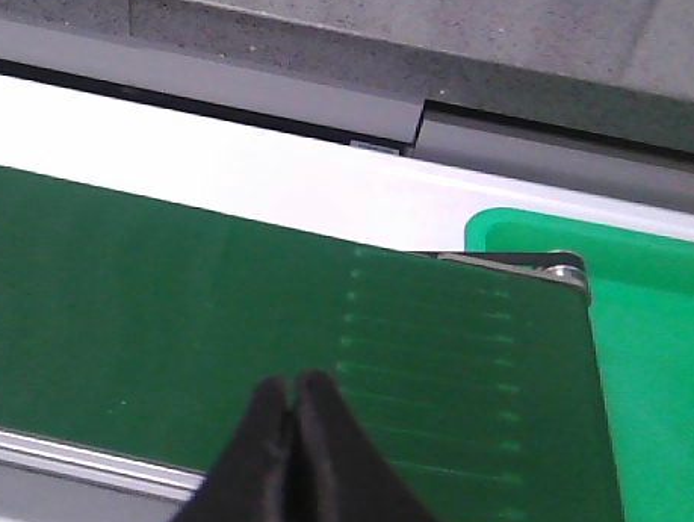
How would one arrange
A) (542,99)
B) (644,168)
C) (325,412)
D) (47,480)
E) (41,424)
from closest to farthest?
(325,412)
(41,424)
(47,480)
(542,99)
(644,168)

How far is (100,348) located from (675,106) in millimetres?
406

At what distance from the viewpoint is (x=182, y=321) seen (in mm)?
331

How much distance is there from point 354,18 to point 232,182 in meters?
0.144

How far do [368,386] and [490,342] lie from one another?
0.221 ft

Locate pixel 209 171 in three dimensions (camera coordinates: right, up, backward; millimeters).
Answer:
(-97, 63, -519)

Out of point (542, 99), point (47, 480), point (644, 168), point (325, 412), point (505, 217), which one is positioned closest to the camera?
point (325, 412)

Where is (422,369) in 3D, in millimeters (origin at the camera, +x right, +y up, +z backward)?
(33, -48, -337)

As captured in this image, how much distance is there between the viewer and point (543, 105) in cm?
52.5

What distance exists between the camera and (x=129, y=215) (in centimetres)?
37.3

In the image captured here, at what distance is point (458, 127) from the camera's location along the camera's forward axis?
0.561 meters

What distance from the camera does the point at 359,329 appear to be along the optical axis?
34.8cm

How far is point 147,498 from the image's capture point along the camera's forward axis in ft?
1.031

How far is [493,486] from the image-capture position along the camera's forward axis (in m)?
0.302

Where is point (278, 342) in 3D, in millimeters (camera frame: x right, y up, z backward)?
(-31, -37, -334)

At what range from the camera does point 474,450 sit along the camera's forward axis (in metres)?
0.312

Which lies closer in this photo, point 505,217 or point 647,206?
point 505,217

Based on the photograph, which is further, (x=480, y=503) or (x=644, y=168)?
(x=644, y=168)

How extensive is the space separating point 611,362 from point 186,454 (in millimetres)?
272

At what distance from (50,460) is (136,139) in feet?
0.985

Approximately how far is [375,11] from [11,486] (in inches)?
15.21

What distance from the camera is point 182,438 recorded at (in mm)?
290

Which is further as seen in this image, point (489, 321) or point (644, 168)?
point (644, 168)
